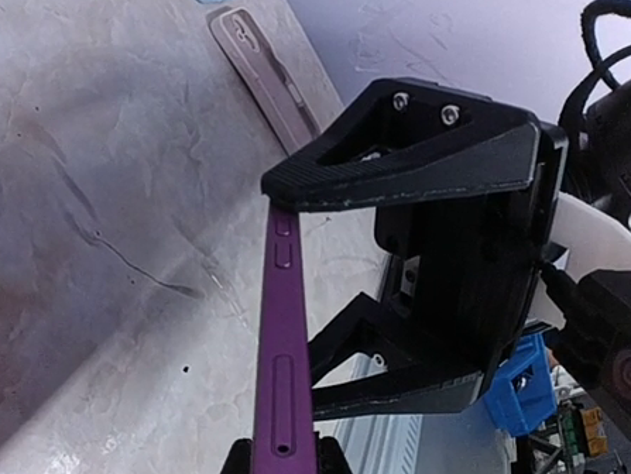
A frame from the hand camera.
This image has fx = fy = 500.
Operator: Let me check the distance from pixel (126, 71) to pixel (587, 229). Measure in mm.
Robot: About 243 mm
Operator: depth of pixel (126, 71)
Measure in mm.
Robot: About 257 mm
Operator: How far is it from pixel (329, 416) over to pixel (93, 246) in mm?
Robot: About 121 mm
